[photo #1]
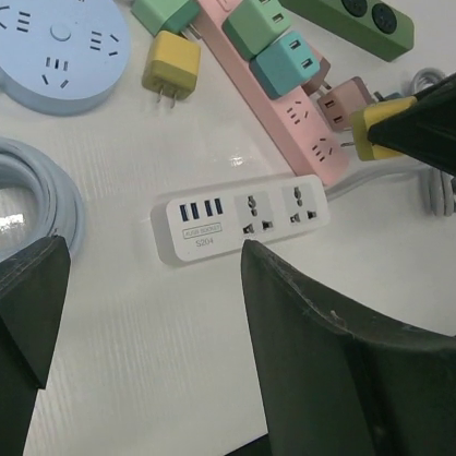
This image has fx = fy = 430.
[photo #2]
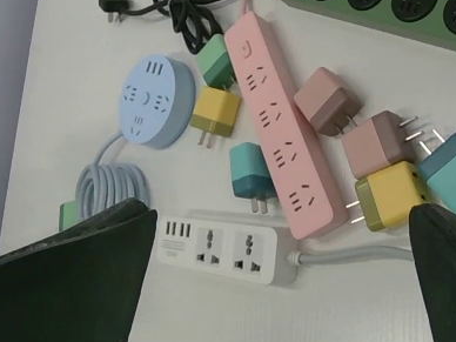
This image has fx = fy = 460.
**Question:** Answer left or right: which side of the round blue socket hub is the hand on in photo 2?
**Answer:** right

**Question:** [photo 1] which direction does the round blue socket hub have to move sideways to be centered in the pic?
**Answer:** right

